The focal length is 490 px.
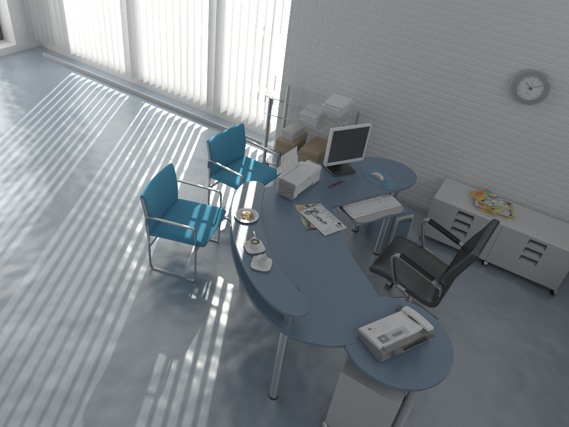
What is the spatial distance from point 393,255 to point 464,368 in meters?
1.00

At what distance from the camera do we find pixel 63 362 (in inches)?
127

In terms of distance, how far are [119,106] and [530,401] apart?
17.3 ft

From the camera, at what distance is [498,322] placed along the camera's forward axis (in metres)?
3.96

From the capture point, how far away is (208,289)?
3865mm

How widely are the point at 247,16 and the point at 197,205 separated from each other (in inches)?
92.4

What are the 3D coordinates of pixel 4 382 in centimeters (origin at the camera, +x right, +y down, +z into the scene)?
(-174, 105, 306)

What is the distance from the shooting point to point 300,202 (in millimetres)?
3632

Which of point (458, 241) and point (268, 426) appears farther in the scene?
point (458, 241)

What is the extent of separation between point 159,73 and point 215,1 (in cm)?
131

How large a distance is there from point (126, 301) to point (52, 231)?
3.48ft

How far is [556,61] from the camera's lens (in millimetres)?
3823

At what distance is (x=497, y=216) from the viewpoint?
14.1ft

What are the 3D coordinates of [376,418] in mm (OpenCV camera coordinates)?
(510, 1134, 2730)

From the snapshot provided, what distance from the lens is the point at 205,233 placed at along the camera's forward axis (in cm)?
378

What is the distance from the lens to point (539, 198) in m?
4.40

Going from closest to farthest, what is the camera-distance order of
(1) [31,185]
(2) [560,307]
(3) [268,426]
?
(3) [268,426] < (2) [560,307] < (1) [31,185]

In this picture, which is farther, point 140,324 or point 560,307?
point 560,307

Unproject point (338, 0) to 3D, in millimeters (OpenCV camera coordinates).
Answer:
(485, -1929, 4460)

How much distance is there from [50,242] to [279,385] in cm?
229

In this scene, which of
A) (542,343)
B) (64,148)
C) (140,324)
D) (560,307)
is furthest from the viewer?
(64,148)

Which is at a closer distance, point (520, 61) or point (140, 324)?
point (140, 324)

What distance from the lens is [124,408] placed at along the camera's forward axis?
3021 millimetres
